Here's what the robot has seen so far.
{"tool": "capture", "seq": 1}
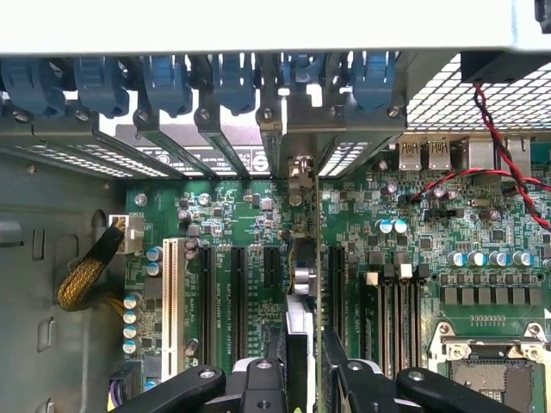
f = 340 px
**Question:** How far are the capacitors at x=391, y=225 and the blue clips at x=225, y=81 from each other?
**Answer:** 14.9 cm

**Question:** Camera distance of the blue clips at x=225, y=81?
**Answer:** 9.7 cm

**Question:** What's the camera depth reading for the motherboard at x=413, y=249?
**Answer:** 21.5 cm

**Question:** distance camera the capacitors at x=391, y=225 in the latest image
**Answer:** 21.0 cm

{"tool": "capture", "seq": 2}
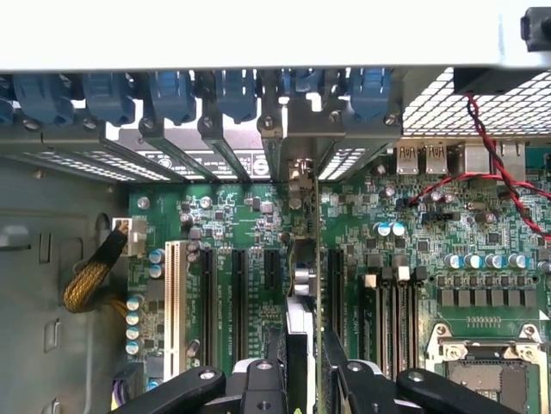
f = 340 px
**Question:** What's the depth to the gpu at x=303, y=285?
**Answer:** 16.3 cm

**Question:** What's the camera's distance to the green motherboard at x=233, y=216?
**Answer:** 22.3 cm

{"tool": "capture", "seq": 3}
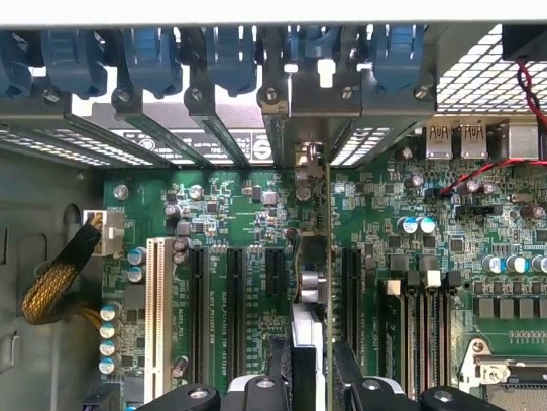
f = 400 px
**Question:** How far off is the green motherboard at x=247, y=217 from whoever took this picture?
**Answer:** 21.7 cm

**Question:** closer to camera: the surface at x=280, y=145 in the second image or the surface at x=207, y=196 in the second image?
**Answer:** The surface at x=280, y=145 in the second image

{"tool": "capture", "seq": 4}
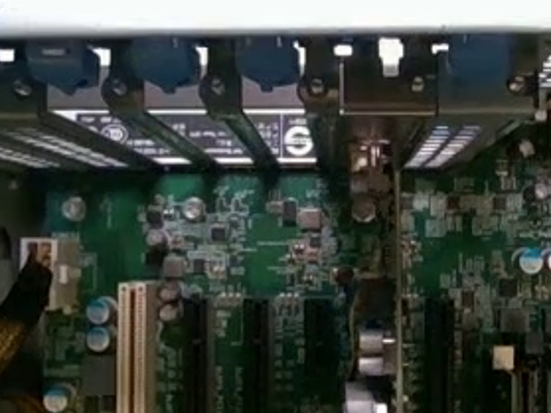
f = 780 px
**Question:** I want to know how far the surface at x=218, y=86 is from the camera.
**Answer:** 16.0 cm

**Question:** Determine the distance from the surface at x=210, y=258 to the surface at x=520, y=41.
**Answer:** 14.4 cm

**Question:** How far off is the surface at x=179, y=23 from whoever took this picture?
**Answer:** 12.0 cm

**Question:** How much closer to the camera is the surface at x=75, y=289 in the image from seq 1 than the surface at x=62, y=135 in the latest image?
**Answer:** 4.6 cm

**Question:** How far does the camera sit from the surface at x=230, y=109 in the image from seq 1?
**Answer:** 10.4 cm

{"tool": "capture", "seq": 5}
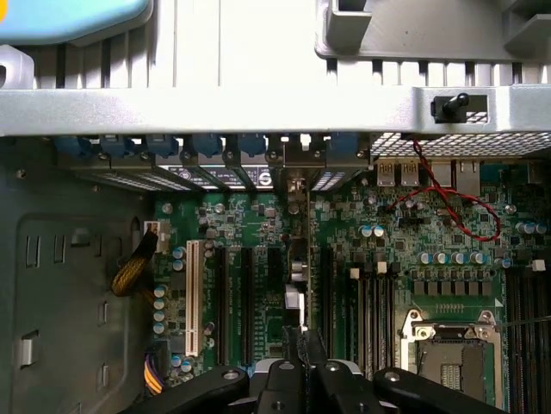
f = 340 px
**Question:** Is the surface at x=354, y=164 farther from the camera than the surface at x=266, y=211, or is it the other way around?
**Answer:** The surface at x=266, y=211

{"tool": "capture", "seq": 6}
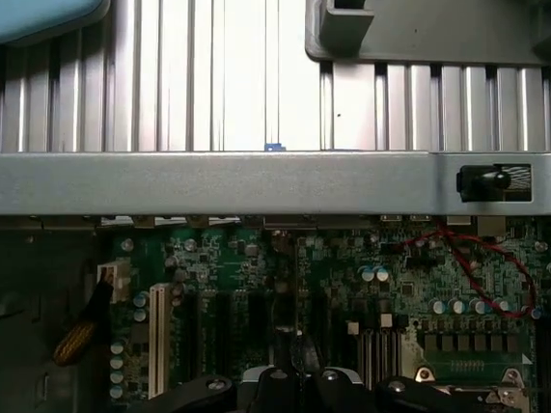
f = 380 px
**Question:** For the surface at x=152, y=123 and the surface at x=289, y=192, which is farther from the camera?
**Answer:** The surface at x=152, y=123

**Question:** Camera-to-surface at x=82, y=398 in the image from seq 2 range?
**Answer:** 18.3 cm

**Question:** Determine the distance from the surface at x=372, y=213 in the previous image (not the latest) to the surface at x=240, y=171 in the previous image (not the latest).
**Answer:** 13.0 cm

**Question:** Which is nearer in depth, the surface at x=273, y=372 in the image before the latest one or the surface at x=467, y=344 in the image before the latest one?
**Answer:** The surface at x=273, y=372 in the image before the latest one

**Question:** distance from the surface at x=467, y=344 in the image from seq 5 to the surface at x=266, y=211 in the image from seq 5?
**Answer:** 18.5 cm

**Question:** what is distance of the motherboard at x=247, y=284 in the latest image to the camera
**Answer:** 24.8 cm

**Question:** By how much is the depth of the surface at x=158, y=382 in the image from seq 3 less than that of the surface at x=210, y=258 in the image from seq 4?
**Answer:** 6.7 cm

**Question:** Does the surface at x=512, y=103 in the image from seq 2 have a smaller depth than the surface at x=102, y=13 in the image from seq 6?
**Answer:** Yes

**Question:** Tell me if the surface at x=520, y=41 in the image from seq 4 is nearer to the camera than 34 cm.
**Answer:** Yes

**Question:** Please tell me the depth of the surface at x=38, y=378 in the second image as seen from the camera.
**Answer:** 15.2 cm

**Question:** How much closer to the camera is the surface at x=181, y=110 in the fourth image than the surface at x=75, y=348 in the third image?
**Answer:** 3.3 cm

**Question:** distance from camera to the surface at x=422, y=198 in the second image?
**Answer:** 21.7 cm

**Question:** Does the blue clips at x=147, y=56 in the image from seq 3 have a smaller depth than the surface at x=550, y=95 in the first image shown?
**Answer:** Yes

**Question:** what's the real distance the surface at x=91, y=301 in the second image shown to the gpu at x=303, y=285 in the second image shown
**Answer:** 11.1 cm

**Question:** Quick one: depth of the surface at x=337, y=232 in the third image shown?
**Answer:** 21.5 cm

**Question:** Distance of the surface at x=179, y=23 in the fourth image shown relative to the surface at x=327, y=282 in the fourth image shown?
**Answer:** 16.0 cm

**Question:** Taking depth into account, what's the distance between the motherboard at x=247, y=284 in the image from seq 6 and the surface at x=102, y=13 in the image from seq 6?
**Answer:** 20.5 cm

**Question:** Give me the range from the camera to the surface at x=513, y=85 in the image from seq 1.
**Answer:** 12.4 cm

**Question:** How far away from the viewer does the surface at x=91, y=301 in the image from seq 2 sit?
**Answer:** 17.5 cm

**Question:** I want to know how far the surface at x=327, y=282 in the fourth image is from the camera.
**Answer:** 26.6 cm

